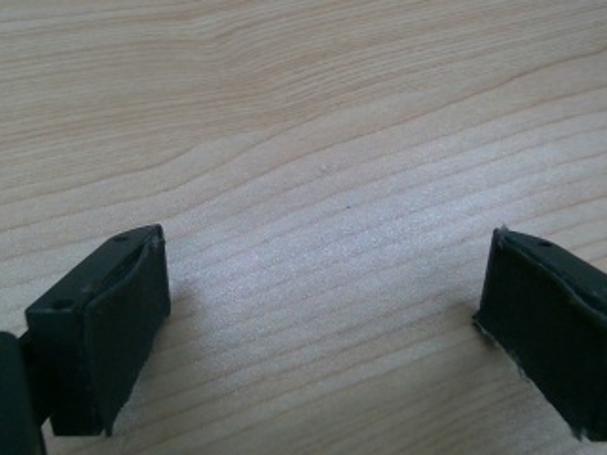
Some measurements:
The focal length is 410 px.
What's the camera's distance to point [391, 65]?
~15.2 centimeters.
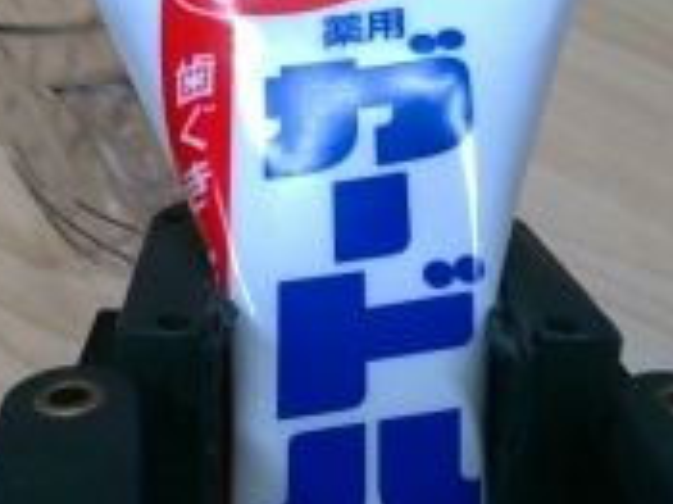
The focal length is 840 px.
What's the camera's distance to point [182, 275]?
~8.5 centimeters.
